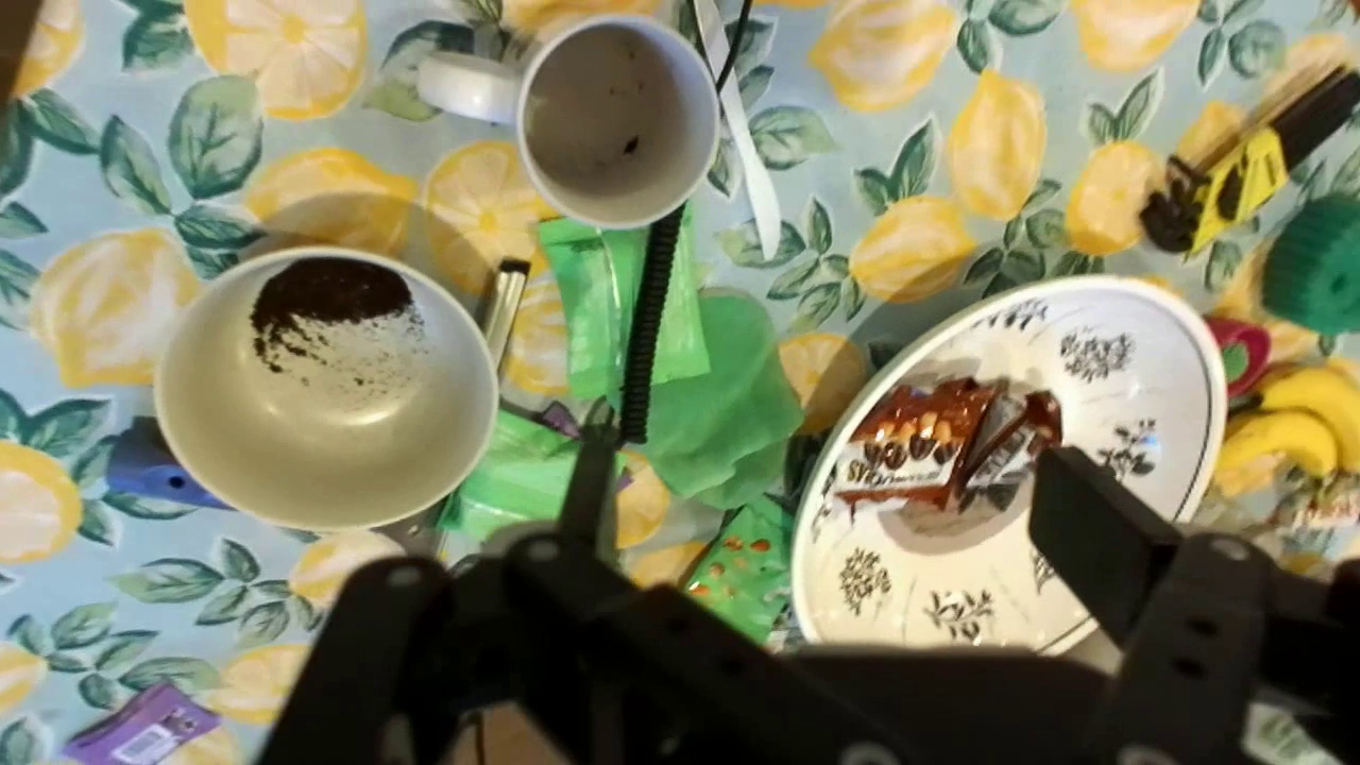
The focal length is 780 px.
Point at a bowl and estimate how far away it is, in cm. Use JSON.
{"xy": [340, 456], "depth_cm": 40.8}
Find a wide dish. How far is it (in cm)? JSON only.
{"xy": [1148, 351], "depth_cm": 51.1}
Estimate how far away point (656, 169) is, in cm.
37.2
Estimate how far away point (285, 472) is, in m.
0.386
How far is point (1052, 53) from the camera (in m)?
0.455
